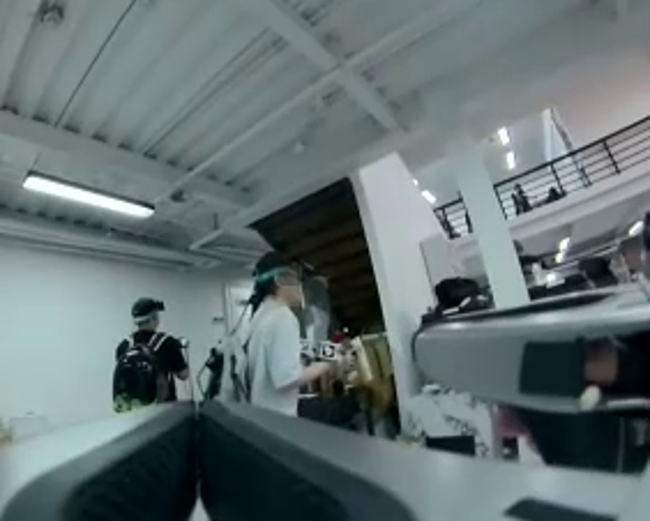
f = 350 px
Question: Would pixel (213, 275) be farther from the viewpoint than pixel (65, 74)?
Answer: yes

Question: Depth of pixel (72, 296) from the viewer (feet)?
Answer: roughly 9.7 feet

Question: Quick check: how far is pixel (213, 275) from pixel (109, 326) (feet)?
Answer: roughly 6.0 feet

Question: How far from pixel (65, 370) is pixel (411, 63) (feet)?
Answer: roughly 13.4 feet

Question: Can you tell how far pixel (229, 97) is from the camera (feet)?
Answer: roughly 7.2 feet

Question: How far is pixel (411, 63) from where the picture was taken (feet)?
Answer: roughly 7.5 feet

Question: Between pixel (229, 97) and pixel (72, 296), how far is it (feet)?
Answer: roughly 8.7 feet

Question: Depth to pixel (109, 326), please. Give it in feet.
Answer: roughly 10.8 feet

